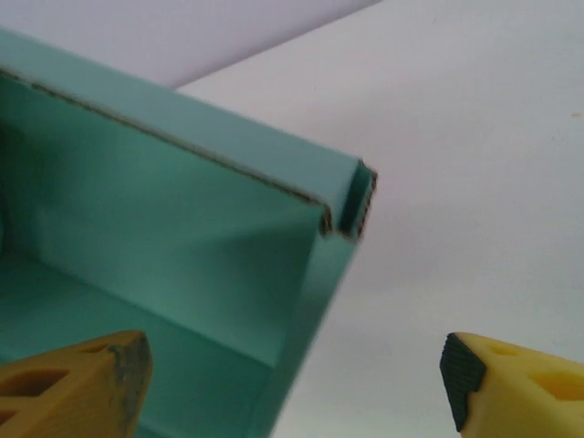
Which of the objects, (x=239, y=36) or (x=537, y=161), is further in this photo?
(x=239, y=36)

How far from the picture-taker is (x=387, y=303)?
0.830 feet

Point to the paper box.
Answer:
(165, 220)

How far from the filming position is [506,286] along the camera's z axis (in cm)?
22.5

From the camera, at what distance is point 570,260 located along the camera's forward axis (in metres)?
0.216

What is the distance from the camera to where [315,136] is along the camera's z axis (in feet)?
1.190

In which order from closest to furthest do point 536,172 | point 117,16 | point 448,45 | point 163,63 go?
point 536,172, point 448,45, point 117,16, point 163,63

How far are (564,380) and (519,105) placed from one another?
27.1 centimetres

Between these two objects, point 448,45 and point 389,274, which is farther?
point 448,45

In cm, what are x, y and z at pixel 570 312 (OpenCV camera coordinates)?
(16.0, 5.5, 20.4)

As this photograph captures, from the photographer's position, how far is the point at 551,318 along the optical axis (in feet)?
0.679

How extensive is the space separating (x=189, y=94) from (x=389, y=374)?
1.491ft

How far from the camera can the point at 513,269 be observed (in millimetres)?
228

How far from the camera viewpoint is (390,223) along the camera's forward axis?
0.281 meters

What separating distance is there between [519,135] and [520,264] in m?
0.104

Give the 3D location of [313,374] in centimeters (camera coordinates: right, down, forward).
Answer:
(1.4, 11.1, 25.2)

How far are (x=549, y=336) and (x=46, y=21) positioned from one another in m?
0.643

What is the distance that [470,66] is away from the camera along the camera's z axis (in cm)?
31.8
